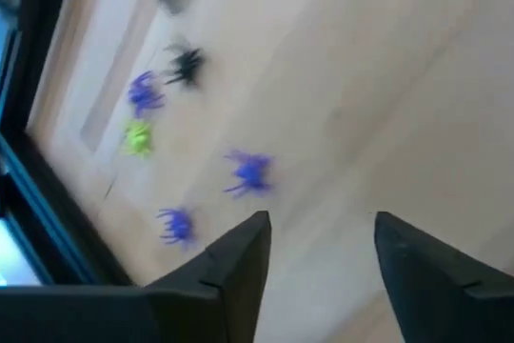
[request] A puck slides from the yellow-green spider at column 138, row 132 horizontally toward the left border of the image. Will it go over the image's central vertical line?
[reply] no
[request] Camera's-eye view: which sideways move, left or right, would risk hitting the thin purple spider at column 145, row 96?
[reply] left
[request] In a list sorted by decreasing x-coordinate, would an object exactly at the image centre come before or after the thin purple spider at column 145, row 96?
[reply] before
[request] Would a person facing the camera need to reach to their right to get the yellow-green spider at column 138, row 132?
[reply] yes
